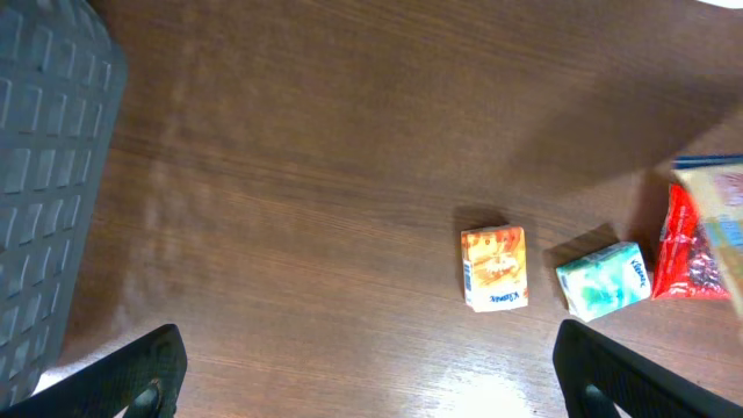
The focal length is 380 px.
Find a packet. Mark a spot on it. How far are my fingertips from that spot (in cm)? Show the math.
Where the fingertips would meet: at (369, 343), depth ~ 9.5 cm
Packet: at (493, 245), depth ~ 34.7 cm
Forward = object depth - fingertip depth = 34.7 - 9.5 = 25.2 cm
Right of the fingertips ~ 11.2 cm
Down from the fingertips ~ -0.1 cm
Distance = sqrt(forward**2 + right**2 + down**2) = sqrt(25.2**2 + 11.2**2 + (-0.1)**2) = 27.6 cm
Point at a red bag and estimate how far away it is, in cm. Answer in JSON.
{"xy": [687, 273], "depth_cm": 35.7}
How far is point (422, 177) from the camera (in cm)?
36.0
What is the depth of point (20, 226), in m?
0.229
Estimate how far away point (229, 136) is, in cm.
34.1
